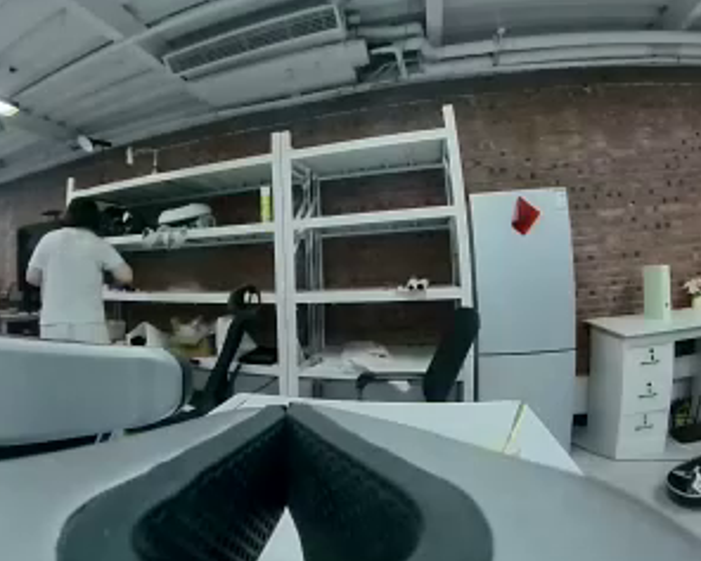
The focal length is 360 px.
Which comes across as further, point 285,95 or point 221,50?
point 285,95

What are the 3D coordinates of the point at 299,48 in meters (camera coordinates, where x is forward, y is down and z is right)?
(2.042, -1.530, -0.297)

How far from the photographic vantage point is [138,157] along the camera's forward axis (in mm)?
2962

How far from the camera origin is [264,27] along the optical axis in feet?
6.03

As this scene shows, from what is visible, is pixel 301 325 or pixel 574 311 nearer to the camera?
pixel 574 311

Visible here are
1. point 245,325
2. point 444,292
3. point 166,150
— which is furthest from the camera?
point 166,150

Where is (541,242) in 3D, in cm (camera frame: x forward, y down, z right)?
(181.1, -17.8, 100.6)

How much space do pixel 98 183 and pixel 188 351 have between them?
2.33 m

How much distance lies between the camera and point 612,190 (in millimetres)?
2269

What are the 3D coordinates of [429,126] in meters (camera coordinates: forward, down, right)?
(2.504, -1.122, 0.615)

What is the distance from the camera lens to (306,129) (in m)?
2.67

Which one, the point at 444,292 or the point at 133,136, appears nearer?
the point at 444,292

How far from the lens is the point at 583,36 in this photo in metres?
1.85

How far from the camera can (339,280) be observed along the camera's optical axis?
8.632ft

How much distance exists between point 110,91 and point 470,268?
3.36 meters

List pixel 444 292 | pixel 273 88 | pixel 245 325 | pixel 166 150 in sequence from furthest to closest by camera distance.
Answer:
1. pixel 166 150
2. pixel 273 88
3. pixel 444 292
4. pixel 245 325

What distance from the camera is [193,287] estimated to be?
2898 millimetres

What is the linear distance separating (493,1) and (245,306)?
2592 millimetres

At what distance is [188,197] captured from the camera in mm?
2753

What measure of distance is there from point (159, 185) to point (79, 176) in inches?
72.65

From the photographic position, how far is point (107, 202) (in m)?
2.55

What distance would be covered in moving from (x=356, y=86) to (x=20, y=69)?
2.83 meters

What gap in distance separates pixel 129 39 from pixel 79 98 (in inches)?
59.06
